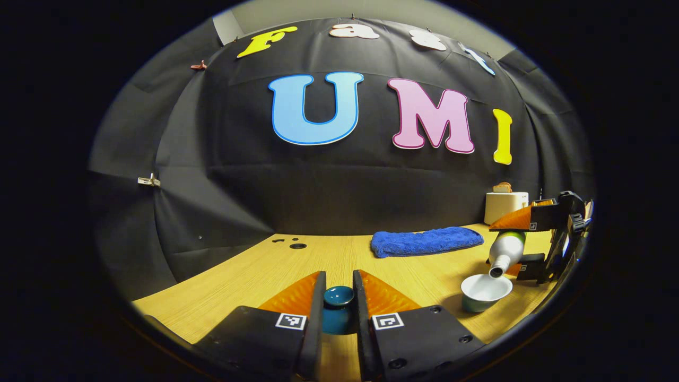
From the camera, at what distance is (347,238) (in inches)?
23.99

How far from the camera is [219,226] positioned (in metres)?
0.519

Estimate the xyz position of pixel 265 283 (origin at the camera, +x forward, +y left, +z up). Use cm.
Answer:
(26.3, 14.0, -19.5)

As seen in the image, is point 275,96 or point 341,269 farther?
point 275,96

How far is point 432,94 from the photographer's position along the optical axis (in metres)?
0.478

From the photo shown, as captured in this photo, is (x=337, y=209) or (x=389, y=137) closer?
(x=389, y=137)

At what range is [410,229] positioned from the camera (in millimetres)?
620

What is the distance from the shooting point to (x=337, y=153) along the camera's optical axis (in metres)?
0.542

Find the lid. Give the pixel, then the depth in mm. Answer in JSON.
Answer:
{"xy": [338, 302], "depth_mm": 92}

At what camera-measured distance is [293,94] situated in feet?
1.555

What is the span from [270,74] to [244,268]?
0.732 m

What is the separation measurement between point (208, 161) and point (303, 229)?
49.0 centimetres

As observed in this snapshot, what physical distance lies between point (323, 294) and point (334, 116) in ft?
1.789

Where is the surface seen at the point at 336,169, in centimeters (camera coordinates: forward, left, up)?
(55.7, 0.8, 9.4)

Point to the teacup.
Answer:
(485, 292)

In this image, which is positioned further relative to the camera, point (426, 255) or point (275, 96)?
point (275, 96)

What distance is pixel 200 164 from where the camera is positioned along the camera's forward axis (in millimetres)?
478

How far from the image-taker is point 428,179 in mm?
566

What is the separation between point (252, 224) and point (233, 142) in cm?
36.4
